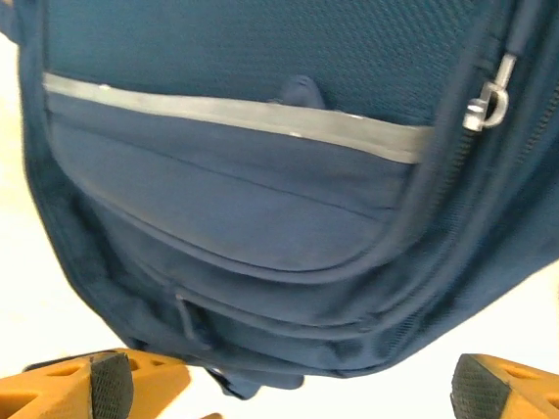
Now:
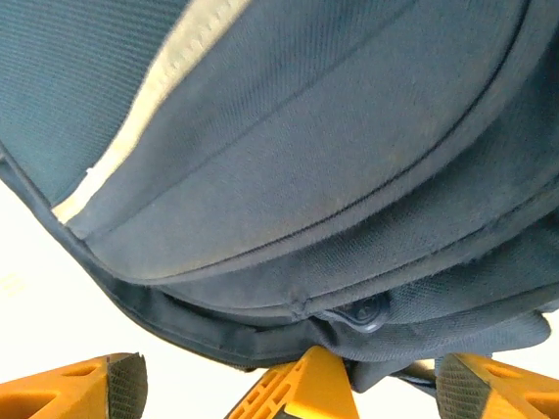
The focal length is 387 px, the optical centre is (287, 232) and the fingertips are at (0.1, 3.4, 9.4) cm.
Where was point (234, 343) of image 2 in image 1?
[89, 265]
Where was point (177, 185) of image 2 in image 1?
[158, 155]
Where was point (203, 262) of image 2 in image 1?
[136, 213]
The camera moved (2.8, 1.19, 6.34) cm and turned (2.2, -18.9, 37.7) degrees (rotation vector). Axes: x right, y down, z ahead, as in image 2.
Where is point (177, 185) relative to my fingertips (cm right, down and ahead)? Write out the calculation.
Match in image 1: (158, 155)
Lens distortion: small
Without the rotation = (158, 155) rotated by (-2.2, 18.9, -37.7) degrees = (268, 223)
Disparity in x = 268 - 177 = 91 px
Pixels from centre = 268 - 287 = -19 px
Depth = (focal length · move right - pixels from centre · move ahead) / disparity = (387 · 2.8 - (-19) · 6.34) / 91 = (1083.6 - (-120.46)) / 91 = 1204.06 / 91 = 13.2 cm
Right of the camera = (x - centre x) · depth / focal length = (177 - 287) · 13.2 / 387 = -3.8 cm
Down from the camera = (y - centre y) · depth / focal length = (185 - 232) · 13.2 / 387 = -1.6 cm
Offset = (right, down, depth) - fingertips = (-3.8, -1.6, 13.2) - (0.1, 3.4, 9.4) = (-3.9, -5.0, 3.8) cm
Is that point where the fingertips would close? no
